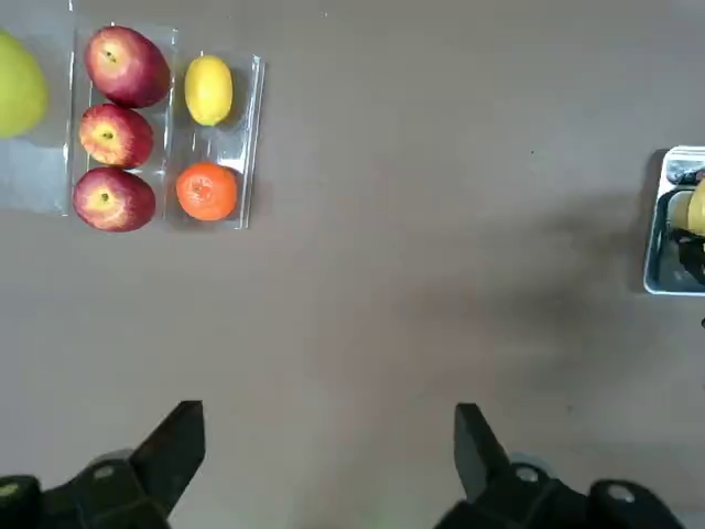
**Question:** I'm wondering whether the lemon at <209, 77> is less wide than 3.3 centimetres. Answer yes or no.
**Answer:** No.

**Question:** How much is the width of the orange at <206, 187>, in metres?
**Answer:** Probably around 0.074 metres.

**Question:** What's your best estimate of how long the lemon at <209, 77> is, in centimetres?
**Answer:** Around 8.0 centimetres long.

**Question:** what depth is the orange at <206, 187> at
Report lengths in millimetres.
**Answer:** Approximately 526 millimetres.

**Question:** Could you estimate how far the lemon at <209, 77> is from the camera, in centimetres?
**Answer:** About 50.2 centimetres.

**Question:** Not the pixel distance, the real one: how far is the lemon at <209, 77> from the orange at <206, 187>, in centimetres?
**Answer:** roughly 12.9 centimetres

